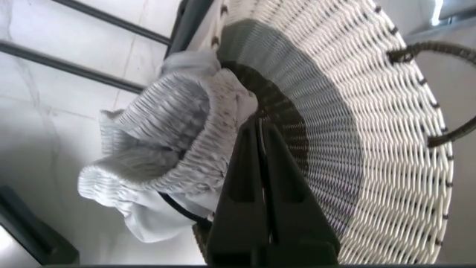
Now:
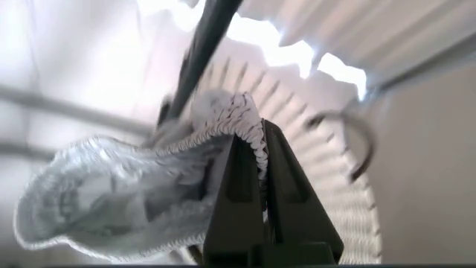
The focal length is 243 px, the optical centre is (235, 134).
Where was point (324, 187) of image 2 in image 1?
[382, 143]
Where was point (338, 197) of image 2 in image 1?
[398, 159]
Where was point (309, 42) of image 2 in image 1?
out of view
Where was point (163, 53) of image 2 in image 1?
out of view
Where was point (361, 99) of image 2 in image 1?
[434, 24]
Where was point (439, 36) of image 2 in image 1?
out of view
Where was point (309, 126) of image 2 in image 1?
[392, 57]
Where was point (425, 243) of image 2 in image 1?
[462, 207]
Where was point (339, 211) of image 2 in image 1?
[394, 176]
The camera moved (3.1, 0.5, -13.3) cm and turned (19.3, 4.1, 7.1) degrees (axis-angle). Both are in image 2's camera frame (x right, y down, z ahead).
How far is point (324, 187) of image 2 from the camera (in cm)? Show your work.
Same point in image 1: (382, 143)
Lens distortion: small
With the camera's turn undone = (382, 143) rotated by (-19.3, -4.1, -7.1) degrees = (372, 209)
Disparity in x = 372 - 324 = 48 px
Pixels from centre = 372 - 235 = 137 px
Depth = (focal length * move right - pixels from centre * move ahead) / disparity = (243 * 3.1 - 137 * (-13.3)) / 48 = (753.3 - (-1822.1)) / 48 = 2575.4 / 48 = 53.7 cm
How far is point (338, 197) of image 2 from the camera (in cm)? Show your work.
Same point in image 1: (398, 159)
Lens distortion: small
With the camera's turn undone = (398, 159) rotated by (-19.3, -4.1, -7.1) degrees = (393, 224)
Disparity in x = 393 - 338 = 55 px
Pixels from centre = 393 - 235 = 158 px
Depth = (focal length * move right - pixels from centre * move ahead) / disparity = (243 * 3.1 - 158 * (-13.3)) / 55 = (753.3 - (-2101.4)) / 55 = 2854.7 / 55 = 51.9 cm
